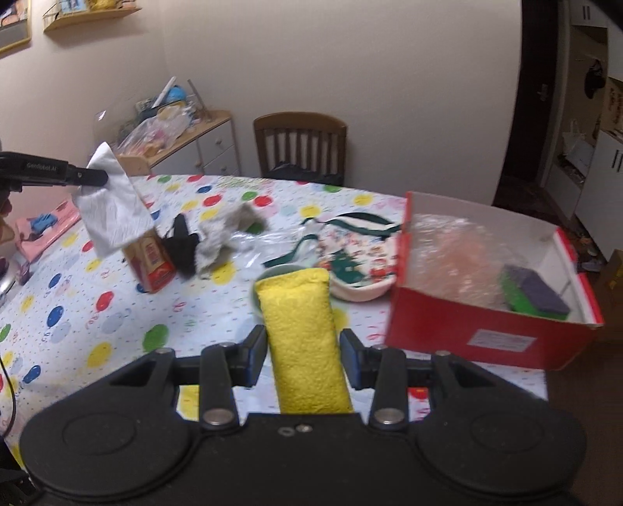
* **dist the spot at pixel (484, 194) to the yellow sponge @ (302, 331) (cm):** 140
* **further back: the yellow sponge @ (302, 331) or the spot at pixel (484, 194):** spot at pixel (484, 194)
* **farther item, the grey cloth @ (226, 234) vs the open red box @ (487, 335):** grey cloth
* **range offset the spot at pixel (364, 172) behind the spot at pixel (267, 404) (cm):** 100
